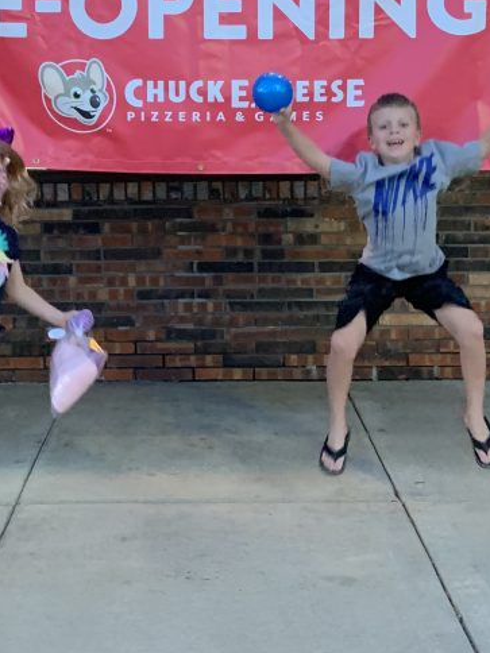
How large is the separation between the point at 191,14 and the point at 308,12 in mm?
503

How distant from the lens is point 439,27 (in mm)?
4519

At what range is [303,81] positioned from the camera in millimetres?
4590

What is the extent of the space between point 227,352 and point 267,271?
1.70 feet

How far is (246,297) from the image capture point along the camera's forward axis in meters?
6.12

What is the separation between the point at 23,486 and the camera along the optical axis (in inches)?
184

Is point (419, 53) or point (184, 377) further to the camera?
point (184, 377)

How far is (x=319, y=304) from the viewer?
613 centimetres

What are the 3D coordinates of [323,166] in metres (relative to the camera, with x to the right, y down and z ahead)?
(0.32, -0.66, 4.43)

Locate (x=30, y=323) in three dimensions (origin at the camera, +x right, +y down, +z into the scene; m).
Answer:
(-1.22, -0.02, 6.14)

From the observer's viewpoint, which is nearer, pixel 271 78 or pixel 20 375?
pixel 271 78

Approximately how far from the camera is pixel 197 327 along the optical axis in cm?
615

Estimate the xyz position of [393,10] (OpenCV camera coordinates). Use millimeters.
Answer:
(635, -1351, 4518)

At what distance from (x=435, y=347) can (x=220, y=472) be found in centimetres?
190

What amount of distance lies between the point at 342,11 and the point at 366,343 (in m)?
2.23

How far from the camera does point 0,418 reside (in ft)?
18.4

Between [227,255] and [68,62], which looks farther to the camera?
[227,255]

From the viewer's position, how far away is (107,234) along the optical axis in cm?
604

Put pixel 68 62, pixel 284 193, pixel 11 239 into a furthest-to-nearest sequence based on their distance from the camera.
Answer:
pixel 284 193 > pixel 68 62 > pixel 11 239

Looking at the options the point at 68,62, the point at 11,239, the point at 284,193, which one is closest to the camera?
the point at 11,239

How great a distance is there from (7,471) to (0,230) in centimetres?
148

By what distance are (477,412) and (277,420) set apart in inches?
45.7

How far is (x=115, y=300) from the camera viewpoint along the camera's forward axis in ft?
20.0
